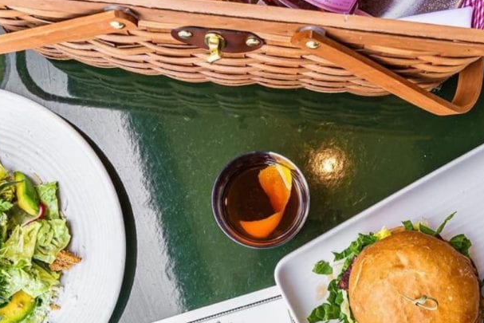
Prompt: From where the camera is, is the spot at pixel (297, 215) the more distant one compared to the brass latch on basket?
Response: yes

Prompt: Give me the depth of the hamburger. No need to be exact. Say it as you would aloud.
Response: seventy-three centimetres

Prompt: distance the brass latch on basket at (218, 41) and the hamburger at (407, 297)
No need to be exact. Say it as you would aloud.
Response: twenty-five centimetres

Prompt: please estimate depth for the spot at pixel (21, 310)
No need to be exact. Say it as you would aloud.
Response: seventy-eight centimetres

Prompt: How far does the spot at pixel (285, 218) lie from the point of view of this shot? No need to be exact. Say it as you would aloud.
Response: eighty centimetres

